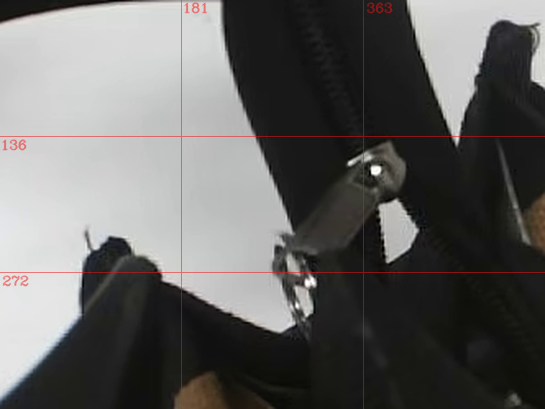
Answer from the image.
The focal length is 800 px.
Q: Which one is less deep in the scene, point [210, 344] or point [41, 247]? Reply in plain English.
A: For point [210, 344] versus point [41, 247], closer to the camera is point [210, 344].
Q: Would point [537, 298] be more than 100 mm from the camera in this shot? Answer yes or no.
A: yes
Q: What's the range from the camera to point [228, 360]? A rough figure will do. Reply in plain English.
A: Point [228, 360] lies at roughly 173 mm from the camera.
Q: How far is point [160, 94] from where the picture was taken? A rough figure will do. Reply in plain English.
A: The estimated depth of point [160, 94] from the camera is 413 mm.
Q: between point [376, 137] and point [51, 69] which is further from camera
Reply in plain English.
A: Of the pair point [376, 137] and point [51, 69], the one farther out is point [51, 69].
